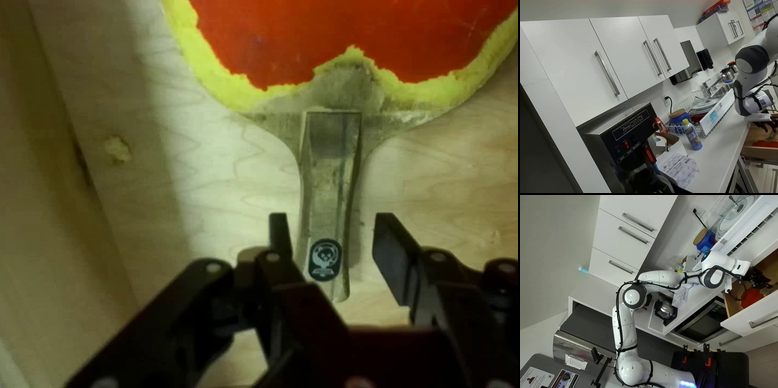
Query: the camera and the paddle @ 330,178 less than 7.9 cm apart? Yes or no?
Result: No.
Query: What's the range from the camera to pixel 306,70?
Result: Maybe 17.5 cm.
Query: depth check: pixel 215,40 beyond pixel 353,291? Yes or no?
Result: No.
